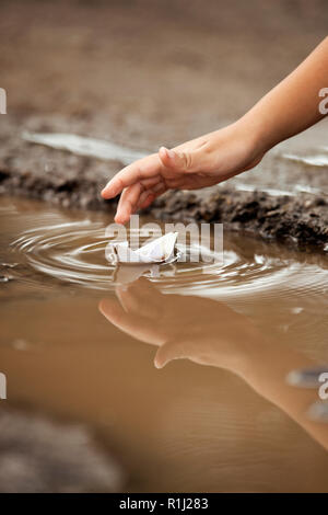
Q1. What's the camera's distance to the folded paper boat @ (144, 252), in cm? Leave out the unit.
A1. 85.9

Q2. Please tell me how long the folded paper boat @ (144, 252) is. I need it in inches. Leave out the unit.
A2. 2.4

